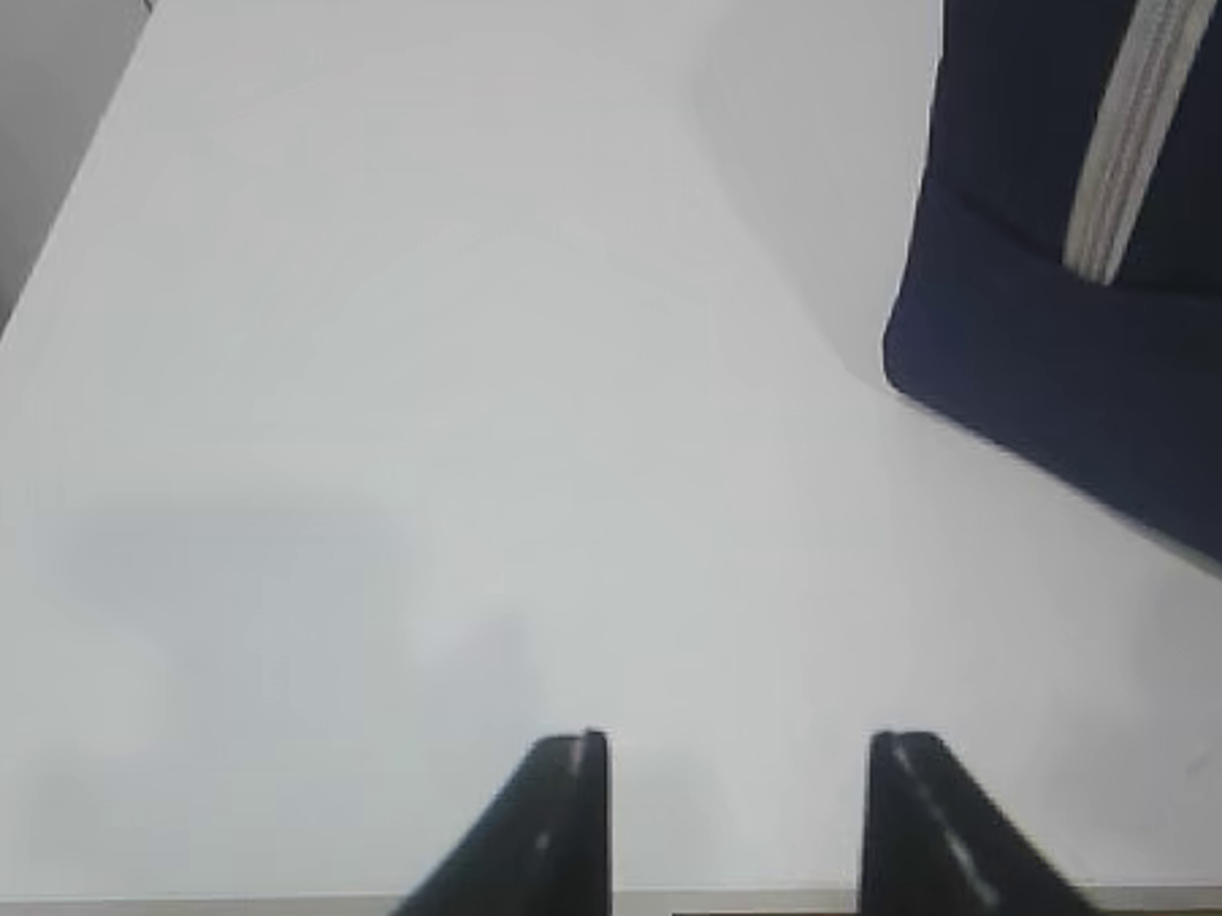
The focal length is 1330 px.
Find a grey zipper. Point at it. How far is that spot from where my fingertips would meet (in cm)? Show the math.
Where the fingertips would meet: pixel (741, 873), depth ≈ 12.0 cm
Grey zipper: pixel (1104, 231), depth ≈ 26.4 cm
Ahead = object depth − fingertip depth = 26.4 − 12.0 = 14.4 cm
Right of the fingertips ≈ 7.5 cm
Down from the fingertips ≈ -8.4 cm
Distance = √(ahead² + right² + down²) = √(14.4² + 7.5² + (-8.4)²) = 18.3 cm
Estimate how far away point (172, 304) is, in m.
0.419
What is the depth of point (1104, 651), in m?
0.322
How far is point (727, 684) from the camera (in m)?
0.325
